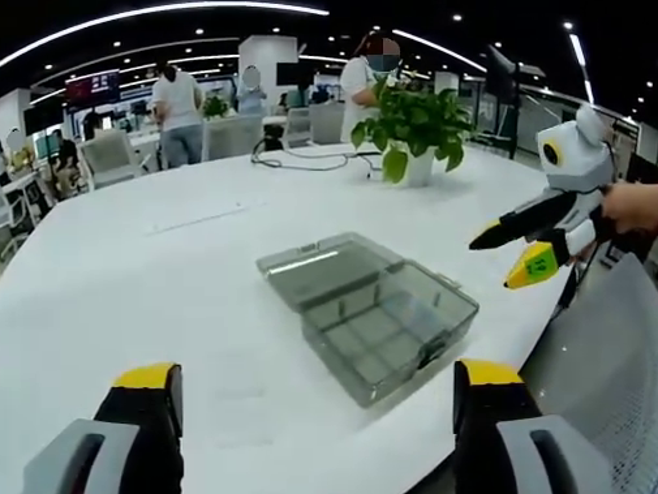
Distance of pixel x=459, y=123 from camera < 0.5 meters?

no

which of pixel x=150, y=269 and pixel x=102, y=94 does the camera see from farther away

pixel x=102, y=94

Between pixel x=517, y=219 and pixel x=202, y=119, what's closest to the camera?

pixel x=517, y=219

